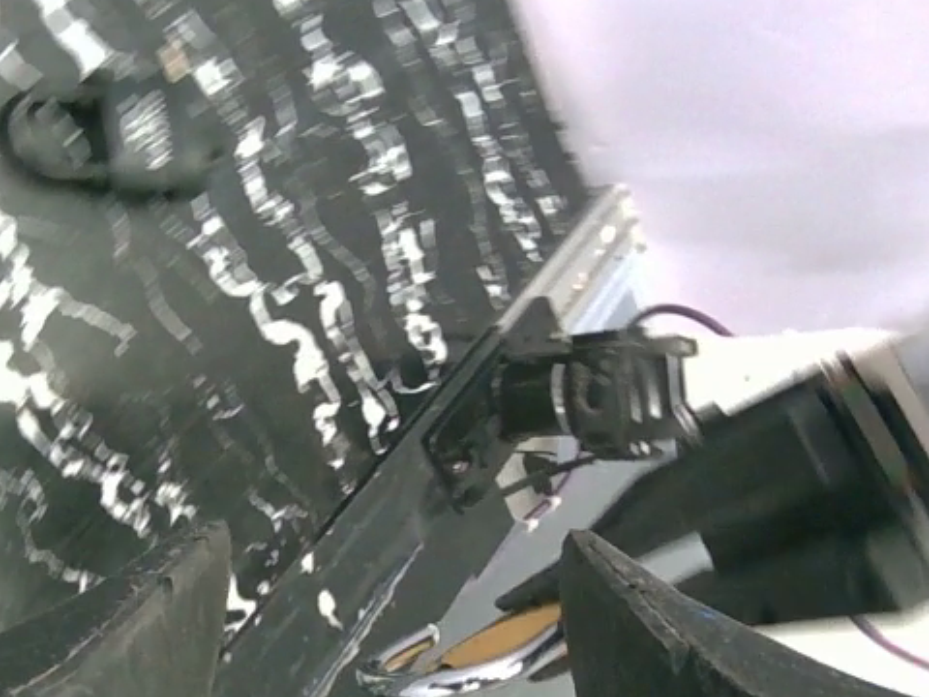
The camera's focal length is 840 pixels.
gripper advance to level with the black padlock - 0.262 m
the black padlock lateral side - left
